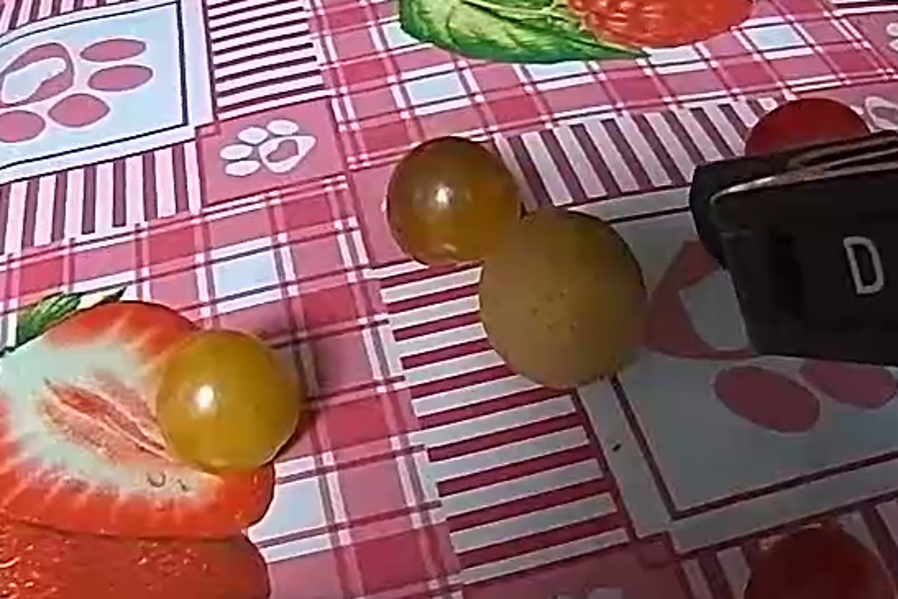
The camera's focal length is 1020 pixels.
Q: The yellow fruit at x=558, y=283: how wide?
A: 2.4cm
Q: What depth does the camera see the yellow fruit at x=558, y=283 at?
A: 14.4cm
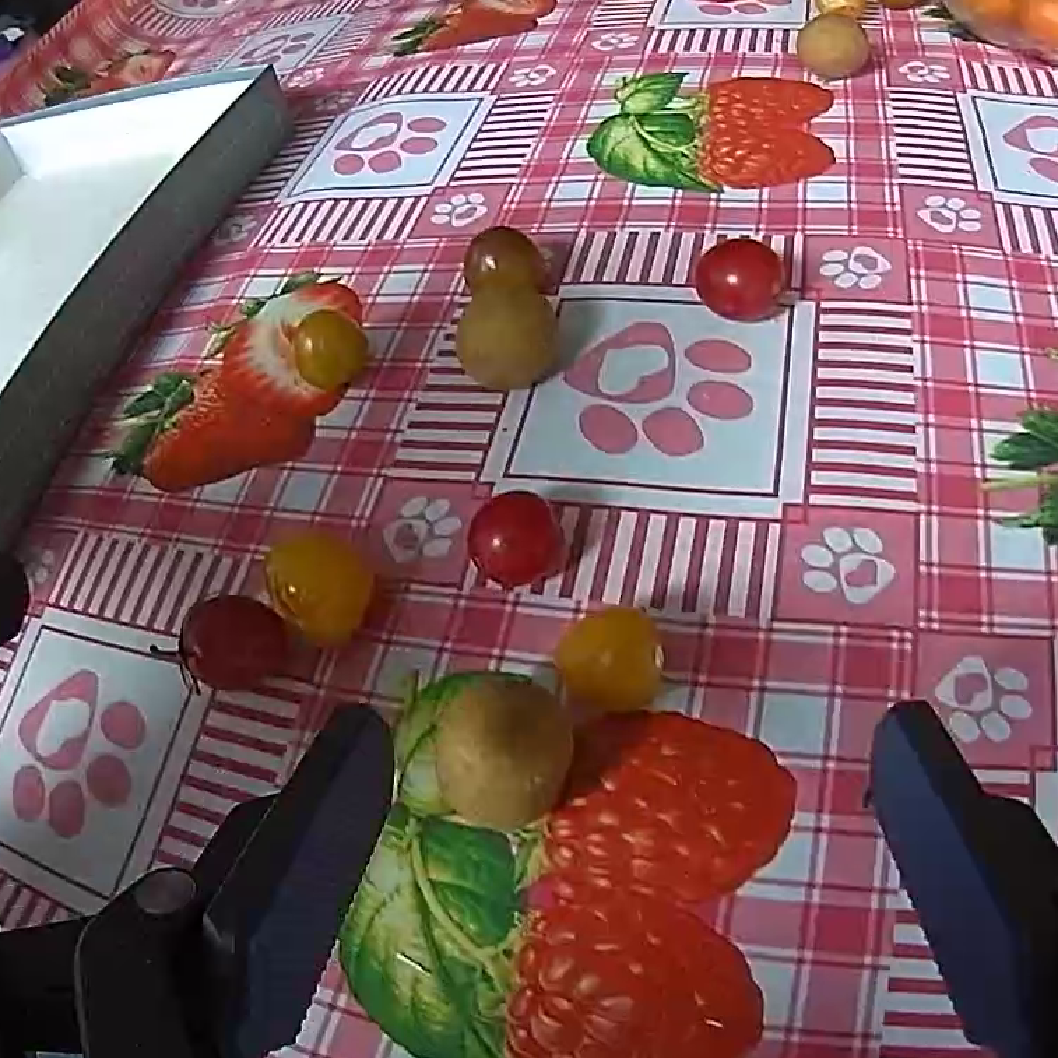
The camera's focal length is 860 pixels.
Q: The yellow tomato at x=607, y=657: how wide?
A: 2.0cm
Q: What depth does the camera see the brown kiwi-like fruit at x=506, y=336 at?
A: 20.4cm
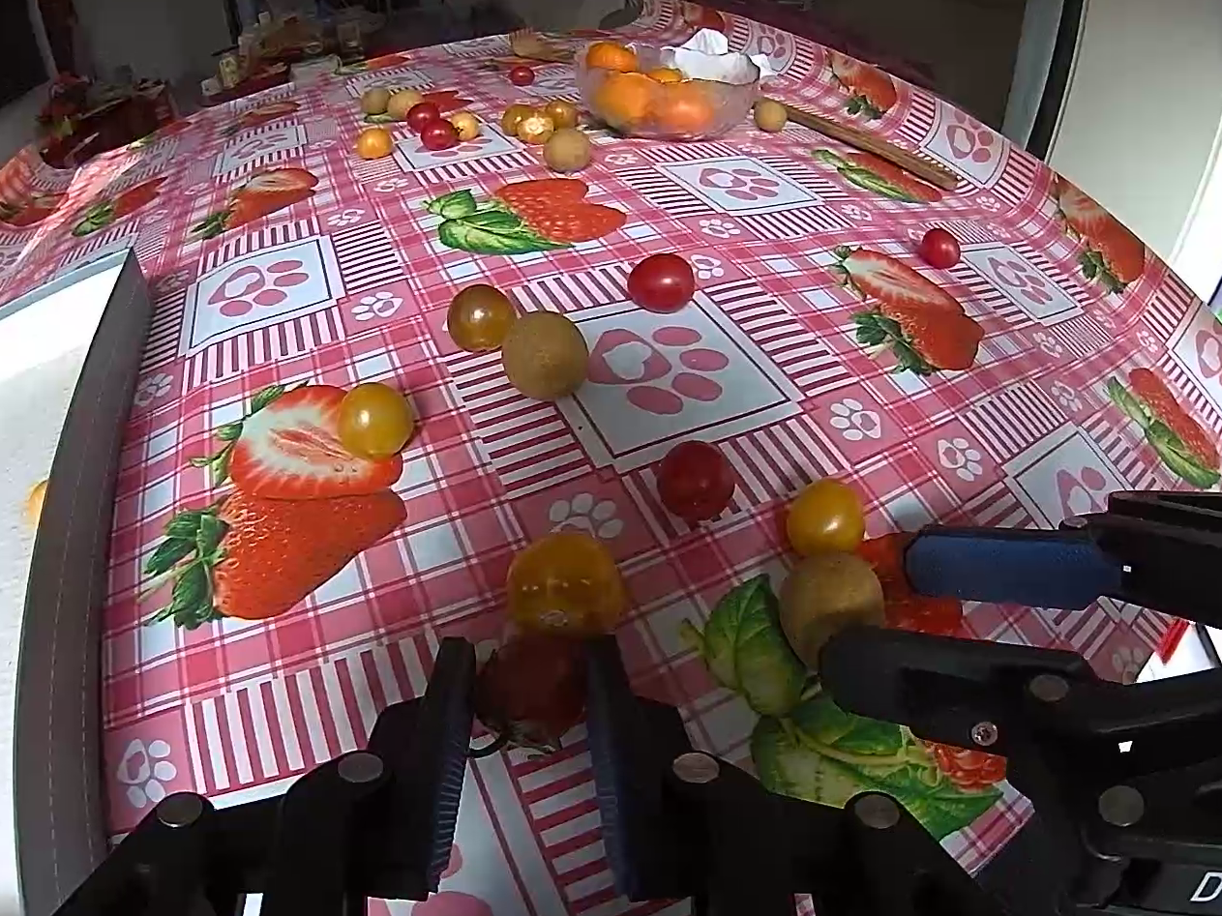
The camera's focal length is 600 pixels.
Q: The dark red tomato at x=697, y=483: how wide?
A: 1.9cm
Q: What depth does the camera see the dark red tomato at x=697, y=483 at?
A: 14.0cm
